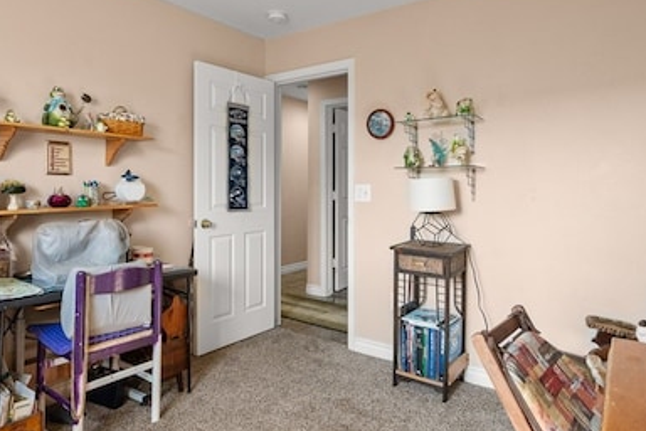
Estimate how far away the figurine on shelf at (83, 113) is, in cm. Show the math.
Endpoints: (85, 92), (84, 129)
Actual size ≈ 22.0 cm
Size in pixels = √((85 − 84)² + (129 − 92)²) = 37 px
Focal length ≈ 430 px
Distance from the camera = focal length × actual size ÷ size in pixels = 430 × 22.0 ÷ 37 = 255.7 cm
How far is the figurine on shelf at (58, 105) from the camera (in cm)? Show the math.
Endpoints: (57, 86), (57, 127)
Actual size ≈ 22.4 cm
Size in pixels = 127 − 86 = 41 px
Distance from the camera = focal length × actual size ÷ size in pixels = 430 × 22.4 ÷ 41 = 234.9 cm
